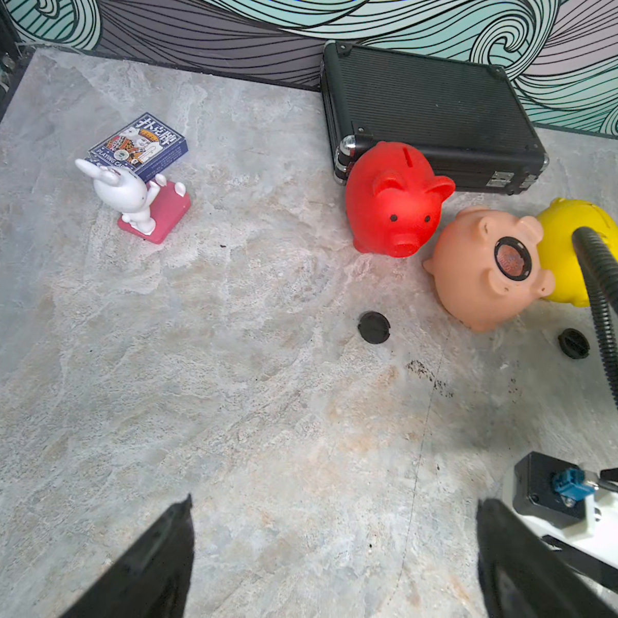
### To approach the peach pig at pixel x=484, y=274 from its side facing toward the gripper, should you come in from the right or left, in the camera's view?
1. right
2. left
2. left

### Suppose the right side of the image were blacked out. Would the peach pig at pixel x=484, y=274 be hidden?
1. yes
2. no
1. yes

